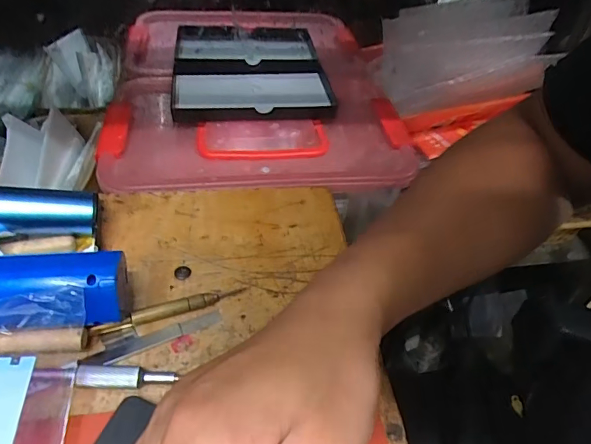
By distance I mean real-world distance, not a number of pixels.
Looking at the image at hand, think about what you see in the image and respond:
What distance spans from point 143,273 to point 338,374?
0.17m

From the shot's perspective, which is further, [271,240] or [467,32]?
[467,32]

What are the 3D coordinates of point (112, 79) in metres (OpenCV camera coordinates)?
(-0.237, -0.184, 0.570)

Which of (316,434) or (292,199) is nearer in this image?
(316,434)

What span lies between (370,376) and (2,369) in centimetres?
15.6

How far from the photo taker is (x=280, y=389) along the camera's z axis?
16.0cm

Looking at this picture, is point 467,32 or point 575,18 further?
point 575,18

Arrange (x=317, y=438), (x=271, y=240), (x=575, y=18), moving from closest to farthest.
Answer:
(x=317, y=438), (x=271, y=240), (x=575, y=18)

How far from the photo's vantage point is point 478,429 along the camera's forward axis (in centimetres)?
39.3

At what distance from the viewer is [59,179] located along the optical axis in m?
0.46

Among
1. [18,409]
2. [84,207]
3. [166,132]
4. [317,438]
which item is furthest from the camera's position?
[166,132]

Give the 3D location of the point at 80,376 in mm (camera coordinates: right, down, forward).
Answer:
(-111, 80, 229)

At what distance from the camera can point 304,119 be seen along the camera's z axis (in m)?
0.46

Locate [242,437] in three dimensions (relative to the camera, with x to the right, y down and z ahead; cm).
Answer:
(-1.8, 7.4, 15.1)

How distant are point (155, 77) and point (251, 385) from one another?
0.43 metres

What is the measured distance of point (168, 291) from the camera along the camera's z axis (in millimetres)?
282

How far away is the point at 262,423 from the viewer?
155mm

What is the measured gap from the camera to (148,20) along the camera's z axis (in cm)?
56.8

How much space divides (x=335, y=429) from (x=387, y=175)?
0.30 meters

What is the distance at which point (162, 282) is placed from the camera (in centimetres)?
28.6

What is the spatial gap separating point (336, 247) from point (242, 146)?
17.1 cm

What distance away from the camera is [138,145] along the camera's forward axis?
43.0 cm

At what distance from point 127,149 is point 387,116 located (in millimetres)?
292
